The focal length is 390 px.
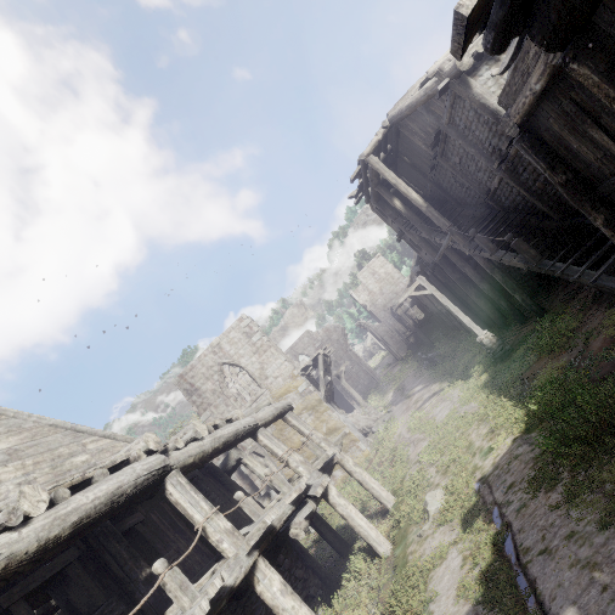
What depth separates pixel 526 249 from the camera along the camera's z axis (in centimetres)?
1264

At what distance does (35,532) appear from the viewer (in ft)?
16.5

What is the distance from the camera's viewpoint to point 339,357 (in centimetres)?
4739

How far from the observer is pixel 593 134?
22.6 ft

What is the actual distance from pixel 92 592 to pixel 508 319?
19794 millimetres

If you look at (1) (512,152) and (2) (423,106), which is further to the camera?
(2) (423,106)

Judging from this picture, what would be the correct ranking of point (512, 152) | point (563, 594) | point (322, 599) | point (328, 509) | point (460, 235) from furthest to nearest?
1. point (328, 509)
2. point (460, 235)
3. point (512, 152)
4. point (322, 599)
5. point (563, 594)

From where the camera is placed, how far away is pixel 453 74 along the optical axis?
12048 mm

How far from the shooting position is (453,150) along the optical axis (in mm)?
15750

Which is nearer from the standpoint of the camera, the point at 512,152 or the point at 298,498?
the point at 298,498

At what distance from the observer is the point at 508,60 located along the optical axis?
762 centimetres

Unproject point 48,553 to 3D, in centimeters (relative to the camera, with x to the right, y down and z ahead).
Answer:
(-324, 307, 510)

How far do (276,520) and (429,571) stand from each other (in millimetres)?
3018

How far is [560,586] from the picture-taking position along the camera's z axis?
440 cm

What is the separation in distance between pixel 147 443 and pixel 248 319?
17319mm

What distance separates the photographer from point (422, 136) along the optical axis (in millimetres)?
16969

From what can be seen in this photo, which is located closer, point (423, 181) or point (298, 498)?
point (298, 498)

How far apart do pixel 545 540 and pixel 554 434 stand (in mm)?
2112

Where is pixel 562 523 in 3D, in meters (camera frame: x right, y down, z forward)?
(3.41, 2.87, 5.16)

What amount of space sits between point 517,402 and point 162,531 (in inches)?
369

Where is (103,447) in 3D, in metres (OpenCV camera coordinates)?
(-5.11, 3.52, 10.13)

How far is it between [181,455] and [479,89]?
13.3m

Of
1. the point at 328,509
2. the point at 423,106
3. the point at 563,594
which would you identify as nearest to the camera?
the point at 563,594
